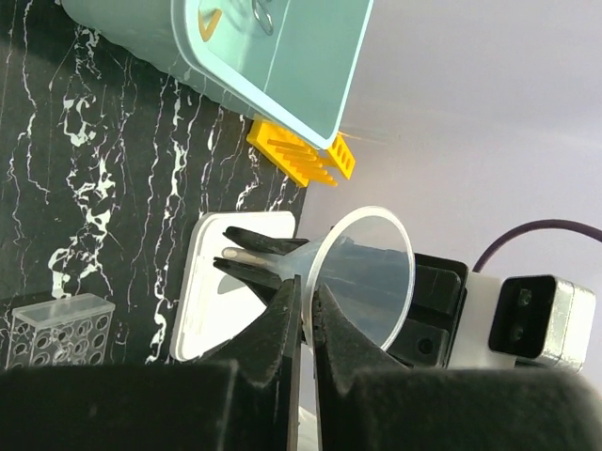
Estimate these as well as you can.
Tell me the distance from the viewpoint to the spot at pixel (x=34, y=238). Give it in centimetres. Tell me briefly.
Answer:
Roughly 34.1 centimetres from the viewpoint.
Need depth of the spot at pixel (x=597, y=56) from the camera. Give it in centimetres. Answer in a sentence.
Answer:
It's 66.8 centimetres away.
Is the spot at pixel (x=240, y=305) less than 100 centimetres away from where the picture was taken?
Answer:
yes
